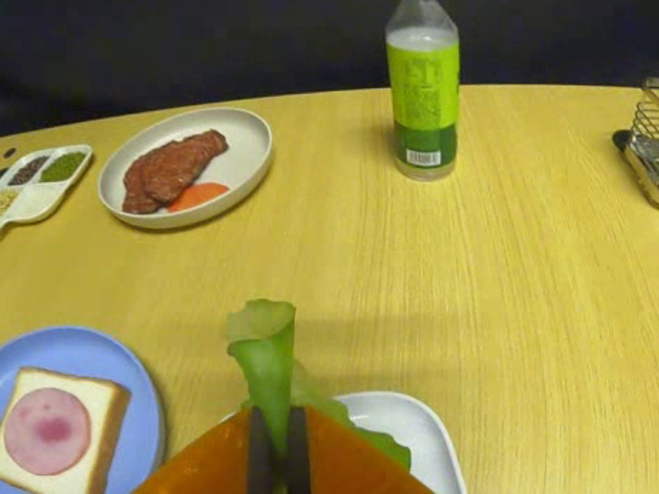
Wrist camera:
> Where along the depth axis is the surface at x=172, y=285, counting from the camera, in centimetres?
39
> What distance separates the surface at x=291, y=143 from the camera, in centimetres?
54
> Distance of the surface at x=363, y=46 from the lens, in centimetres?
59
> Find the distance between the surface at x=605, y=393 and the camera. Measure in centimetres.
25
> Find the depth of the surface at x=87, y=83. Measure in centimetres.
63
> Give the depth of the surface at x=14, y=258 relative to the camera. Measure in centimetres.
45
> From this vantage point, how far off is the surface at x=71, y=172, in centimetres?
53
